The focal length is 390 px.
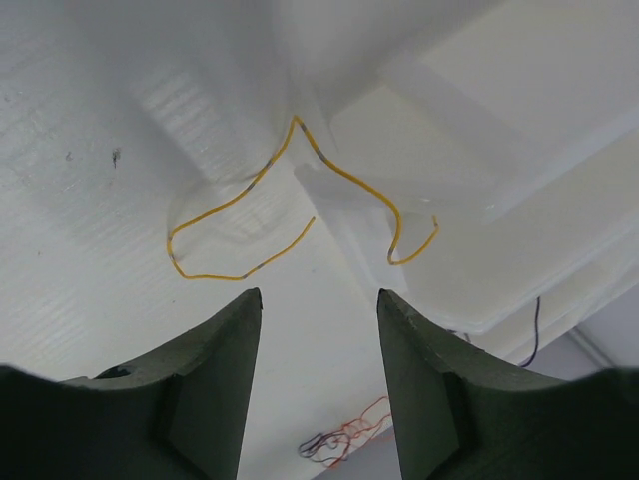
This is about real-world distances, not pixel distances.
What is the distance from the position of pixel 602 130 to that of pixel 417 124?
6.3cm

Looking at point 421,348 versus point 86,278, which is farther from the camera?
point 86,278

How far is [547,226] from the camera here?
0.209 metres

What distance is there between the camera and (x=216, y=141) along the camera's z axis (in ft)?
0.467

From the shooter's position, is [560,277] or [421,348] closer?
[421,348]

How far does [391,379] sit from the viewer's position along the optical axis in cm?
11.2

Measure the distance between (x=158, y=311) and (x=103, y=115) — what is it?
0.109 meters

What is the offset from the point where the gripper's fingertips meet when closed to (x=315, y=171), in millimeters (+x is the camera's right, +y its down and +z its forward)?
(-2, -50, 25)

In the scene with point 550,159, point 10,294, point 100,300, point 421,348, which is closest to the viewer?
point 421,348

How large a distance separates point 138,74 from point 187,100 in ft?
0.054

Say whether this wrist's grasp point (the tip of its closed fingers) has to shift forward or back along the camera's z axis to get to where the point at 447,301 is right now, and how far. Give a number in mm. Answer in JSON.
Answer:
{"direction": "forward", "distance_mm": 58}

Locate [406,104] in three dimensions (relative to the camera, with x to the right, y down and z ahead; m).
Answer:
(0.036, -0.060, 0.165)

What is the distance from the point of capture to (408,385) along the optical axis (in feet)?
0.300

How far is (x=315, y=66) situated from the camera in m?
0.139

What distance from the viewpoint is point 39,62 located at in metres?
0.101

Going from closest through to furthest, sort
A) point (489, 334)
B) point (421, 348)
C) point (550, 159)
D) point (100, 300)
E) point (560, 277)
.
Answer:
point (421, 348)
point (550, 159)
point (100, 300)
point (560, 277)
point (489, 334)

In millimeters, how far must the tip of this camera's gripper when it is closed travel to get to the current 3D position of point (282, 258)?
68

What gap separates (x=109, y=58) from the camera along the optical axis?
108 mm

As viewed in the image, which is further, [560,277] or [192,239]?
[560,277]

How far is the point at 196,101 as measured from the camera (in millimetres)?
128

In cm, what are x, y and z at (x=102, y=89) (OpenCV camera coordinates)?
(-6.4, -4.5, 11.2)

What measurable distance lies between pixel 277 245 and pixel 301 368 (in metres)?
0.178

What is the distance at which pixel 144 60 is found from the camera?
11.2cm

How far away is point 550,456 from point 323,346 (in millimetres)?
299

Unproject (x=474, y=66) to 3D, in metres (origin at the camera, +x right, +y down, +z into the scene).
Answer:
(0.061, -0.072, 0.155)

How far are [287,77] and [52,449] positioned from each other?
12.7cm

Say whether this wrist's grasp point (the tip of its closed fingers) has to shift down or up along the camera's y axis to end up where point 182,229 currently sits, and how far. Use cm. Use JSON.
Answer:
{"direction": "up", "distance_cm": 2.4}
